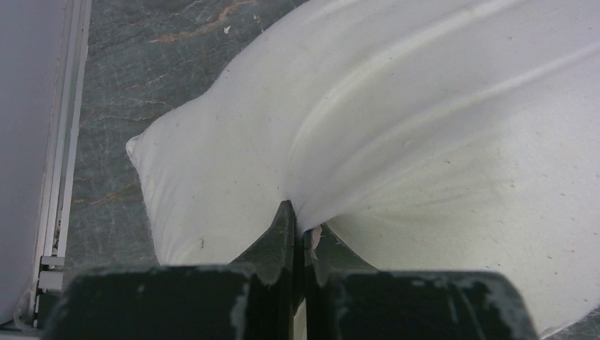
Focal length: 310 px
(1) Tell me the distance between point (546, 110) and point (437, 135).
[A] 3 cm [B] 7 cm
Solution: B
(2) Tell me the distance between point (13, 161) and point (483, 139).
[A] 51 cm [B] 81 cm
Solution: A
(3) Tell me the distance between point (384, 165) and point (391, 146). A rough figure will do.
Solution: 1 cm
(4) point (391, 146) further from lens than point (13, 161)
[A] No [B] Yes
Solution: A
